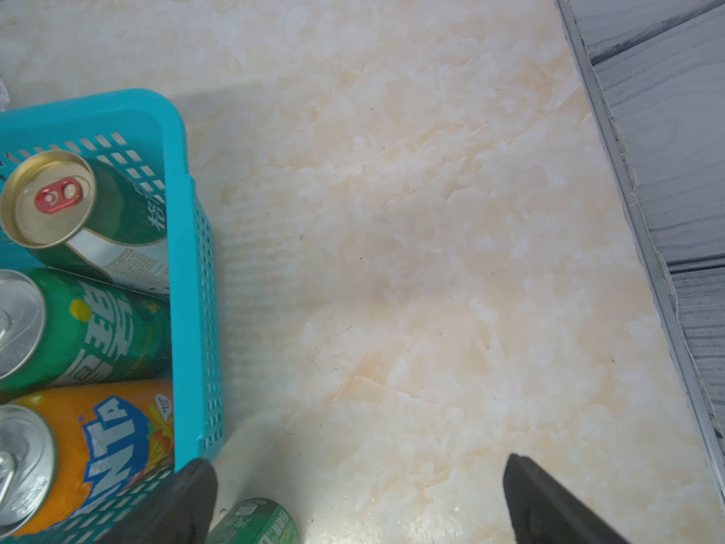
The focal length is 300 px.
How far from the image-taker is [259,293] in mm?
268

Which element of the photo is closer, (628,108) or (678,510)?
(678,510)

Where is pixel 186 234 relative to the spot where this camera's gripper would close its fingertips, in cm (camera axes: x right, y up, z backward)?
(-9.9, 7.4, -7.8)

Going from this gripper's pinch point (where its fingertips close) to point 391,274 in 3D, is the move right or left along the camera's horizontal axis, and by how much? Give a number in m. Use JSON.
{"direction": "right", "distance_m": 0.025}

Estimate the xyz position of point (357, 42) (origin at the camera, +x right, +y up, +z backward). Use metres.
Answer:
(-0.005, 0.219, -0.325)

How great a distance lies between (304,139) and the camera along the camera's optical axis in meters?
0.301

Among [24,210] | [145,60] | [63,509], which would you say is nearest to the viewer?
[63,509]

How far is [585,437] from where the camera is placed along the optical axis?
23.4 cm

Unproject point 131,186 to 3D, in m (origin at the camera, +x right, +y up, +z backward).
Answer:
(-0.143, 0.049, -0.190)

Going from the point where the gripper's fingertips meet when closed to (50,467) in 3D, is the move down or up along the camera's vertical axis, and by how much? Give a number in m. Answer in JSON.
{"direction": "down", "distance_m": 0.028}

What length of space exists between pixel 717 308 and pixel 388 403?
297 millimetres

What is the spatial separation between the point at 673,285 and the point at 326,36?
0.406 metres

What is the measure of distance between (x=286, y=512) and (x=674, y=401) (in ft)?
1.037

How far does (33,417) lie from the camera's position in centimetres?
14.0

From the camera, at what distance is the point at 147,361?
0.215 m

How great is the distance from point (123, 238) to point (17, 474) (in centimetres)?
11.5

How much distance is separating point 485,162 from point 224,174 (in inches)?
9.71

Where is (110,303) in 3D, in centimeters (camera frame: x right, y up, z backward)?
(-15.7, -1.9, -18.8)

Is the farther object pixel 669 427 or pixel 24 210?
pixel 669 427

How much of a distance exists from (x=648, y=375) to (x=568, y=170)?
174 mm

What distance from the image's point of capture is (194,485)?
0.079 metres

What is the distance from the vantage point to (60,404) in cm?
15.0

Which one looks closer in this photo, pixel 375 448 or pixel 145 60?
pixel 375 448

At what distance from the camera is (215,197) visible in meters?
0.290

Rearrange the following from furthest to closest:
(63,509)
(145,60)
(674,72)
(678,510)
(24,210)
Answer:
(145,60) → (674,72) → (678,510) → (24,210) → (63,509)

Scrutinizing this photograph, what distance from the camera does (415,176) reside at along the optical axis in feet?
0.947

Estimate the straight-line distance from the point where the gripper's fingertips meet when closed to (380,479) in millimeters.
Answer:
170
